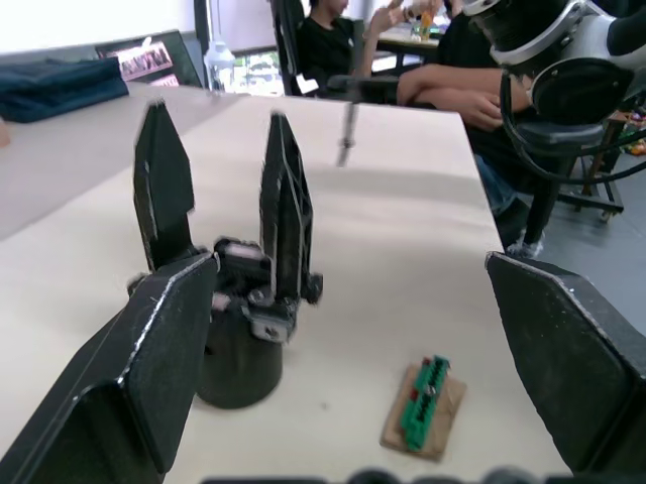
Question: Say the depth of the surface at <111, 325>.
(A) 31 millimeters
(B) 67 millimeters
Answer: B

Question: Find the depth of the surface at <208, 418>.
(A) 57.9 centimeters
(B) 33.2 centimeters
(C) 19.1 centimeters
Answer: C

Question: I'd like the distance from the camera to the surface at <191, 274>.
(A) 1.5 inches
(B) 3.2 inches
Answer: B

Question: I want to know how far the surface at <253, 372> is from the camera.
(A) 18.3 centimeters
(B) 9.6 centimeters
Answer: A

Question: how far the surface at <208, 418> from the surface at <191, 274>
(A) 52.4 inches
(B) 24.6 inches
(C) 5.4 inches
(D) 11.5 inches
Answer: C

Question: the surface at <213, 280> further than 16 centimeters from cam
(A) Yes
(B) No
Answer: B

